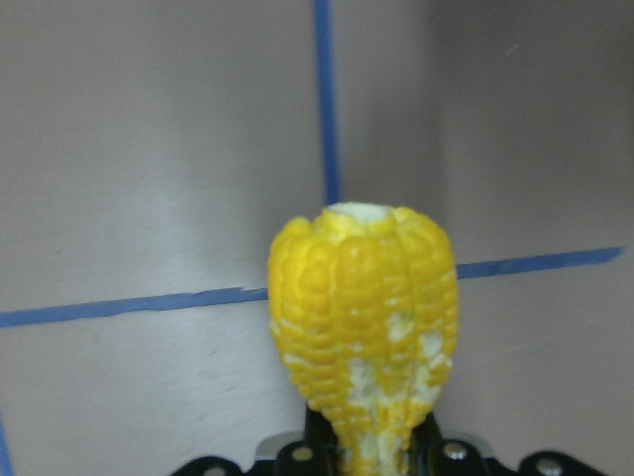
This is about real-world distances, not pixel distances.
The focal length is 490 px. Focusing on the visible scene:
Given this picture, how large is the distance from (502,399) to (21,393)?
1.138 ft

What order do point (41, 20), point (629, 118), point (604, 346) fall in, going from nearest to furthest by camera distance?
point (41, 20), point (629, 118), point (604, 346)

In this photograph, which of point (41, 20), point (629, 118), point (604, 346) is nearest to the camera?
point (41, 20)

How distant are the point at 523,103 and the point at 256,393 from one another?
273 millimetres

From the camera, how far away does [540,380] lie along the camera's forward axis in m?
0.363

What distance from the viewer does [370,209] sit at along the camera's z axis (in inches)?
5.96

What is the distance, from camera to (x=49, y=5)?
11.69 inches

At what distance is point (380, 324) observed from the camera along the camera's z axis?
137mm

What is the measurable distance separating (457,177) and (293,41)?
139 mm

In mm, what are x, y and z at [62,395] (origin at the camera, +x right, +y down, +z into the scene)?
(-180, 112, 351)

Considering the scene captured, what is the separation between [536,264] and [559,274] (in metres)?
0.018

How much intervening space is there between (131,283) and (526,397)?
0.976ft

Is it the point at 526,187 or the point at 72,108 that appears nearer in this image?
the point at 72,108

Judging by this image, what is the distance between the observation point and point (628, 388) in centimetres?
36.7

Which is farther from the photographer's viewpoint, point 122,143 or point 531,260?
point 531,260

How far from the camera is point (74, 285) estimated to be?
33.5 centimetres

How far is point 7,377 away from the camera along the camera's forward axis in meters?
0.346

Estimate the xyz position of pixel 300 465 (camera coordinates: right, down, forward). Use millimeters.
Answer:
(-4, 51, 109)

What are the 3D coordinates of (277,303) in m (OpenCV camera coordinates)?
(-0.012, 0.020, 0.148)

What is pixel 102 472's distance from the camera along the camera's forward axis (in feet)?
1.195

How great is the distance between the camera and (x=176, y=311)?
341mm

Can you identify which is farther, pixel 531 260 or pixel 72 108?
pixel 531 260

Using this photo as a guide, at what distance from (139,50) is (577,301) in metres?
0.342
